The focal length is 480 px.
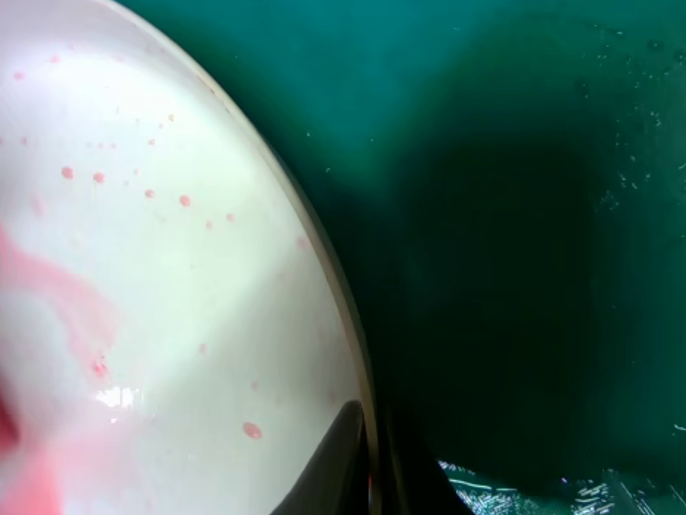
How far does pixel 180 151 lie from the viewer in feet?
0.344

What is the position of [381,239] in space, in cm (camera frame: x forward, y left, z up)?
(9.4, -0.8, 0.4)

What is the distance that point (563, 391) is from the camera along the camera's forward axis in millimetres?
85

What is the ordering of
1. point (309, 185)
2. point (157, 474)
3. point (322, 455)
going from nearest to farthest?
point (322, 455)
point (309, 185)
point (157, 474)

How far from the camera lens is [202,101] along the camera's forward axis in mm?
101

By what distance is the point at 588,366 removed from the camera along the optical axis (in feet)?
0.270

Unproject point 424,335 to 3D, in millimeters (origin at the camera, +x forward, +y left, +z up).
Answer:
(93, -16, -15)

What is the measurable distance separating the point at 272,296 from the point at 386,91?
47 millimetres

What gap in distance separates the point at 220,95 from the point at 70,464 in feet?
0.338

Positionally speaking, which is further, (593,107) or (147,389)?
(147,389)

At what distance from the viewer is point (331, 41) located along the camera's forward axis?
91mm

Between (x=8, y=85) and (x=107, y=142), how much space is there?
0.035m

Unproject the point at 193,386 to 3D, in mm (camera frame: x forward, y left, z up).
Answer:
(110, 34, -29)

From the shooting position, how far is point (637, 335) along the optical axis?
0.258ft

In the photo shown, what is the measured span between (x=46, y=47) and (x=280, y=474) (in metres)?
0.111

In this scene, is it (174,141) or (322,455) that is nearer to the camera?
(322,455)

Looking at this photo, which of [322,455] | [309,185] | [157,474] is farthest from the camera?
[157,474]

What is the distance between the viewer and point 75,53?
0.112m

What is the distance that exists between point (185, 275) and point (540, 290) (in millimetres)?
75

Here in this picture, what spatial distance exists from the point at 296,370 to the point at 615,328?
0.200 feet

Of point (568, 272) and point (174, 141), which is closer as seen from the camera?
point (568, 272)

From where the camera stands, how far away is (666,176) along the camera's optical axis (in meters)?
0.074

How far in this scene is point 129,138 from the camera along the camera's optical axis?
0.360ft
